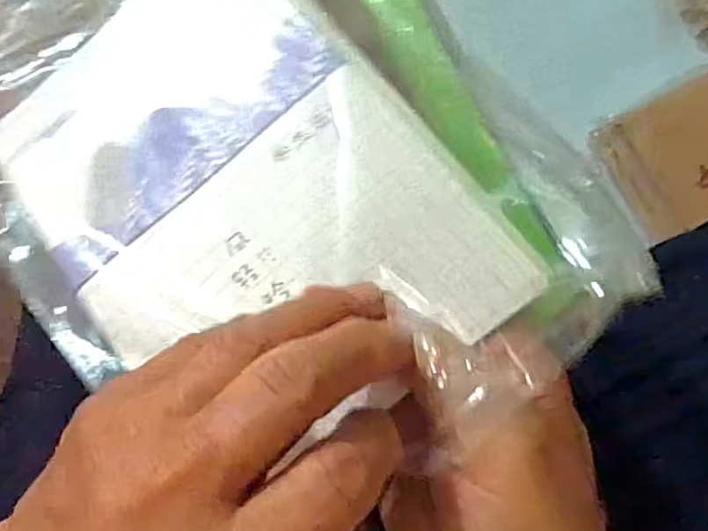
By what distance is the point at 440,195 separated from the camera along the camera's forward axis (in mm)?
226

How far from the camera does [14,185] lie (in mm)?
256

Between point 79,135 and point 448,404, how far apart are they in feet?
0.602

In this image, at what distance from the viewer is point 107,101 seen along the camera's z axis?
0.258 m

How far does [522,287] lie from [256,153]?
0.343 feet

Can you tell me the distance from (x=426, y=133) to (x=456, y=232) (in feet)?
0.120

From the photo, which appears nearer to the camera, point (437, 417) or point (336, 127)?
point (437, 417)

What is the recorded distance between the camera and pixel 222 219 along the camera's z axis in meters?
0.237

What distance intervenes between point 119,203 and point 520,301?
15.5 cm

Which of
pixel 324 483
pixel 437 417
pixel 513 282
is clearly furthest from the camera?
pixel 513 282

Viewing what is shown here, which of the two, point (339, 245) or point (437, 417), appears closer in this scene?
point (437, 417)

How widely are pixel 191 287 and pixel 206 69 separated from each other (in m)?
0.089

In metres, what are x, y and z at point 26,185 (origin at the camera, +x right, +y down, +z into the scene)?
(-0.140, -0.035, 0.255)

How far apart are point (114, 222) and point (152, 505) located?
13.9 centimetres

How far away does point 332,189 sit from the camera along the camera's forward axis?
9.02 inches

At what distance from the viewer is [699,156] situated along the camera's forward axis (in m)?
0.568

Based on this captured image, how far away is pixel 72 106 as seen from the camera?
0.861 feet

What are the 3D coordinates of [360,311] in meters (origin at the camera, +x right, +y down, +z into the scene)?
(0.001, 0.014, 0.190)

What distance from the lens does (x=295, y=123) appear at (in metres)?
0.237

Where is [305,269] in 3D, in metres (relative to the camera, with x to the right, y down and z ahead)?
(-0.018, 0.001, 0.227)

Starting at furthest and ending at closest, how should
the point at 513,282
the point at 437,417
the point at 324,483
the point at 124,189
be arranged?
the point at 124,189 > the point at 513,282 > the point at 437,417 > the point at 324,483

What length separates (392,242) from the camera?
22.6 centimetres

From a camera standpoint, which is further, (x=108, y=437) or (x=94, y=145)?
(x=94, y=145)
